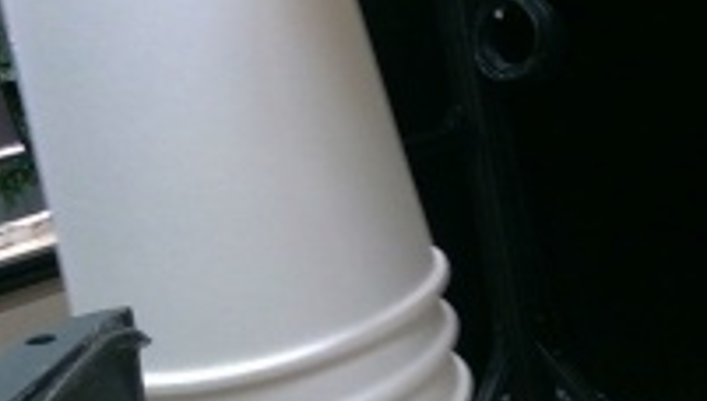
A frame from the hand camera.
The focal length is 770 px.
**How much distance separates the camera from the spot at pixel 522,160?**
Approximately 1.49 m.

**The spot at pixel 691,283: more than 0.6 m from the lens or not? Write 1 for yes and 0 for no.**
1

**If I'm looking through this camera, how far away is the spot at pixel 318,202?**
Approximately 0.15 m.

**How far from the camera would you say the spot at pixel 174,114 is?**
Approximately 0.15 m.

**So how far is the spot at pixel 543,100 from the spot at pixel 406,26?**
Approximately 0.29 m.

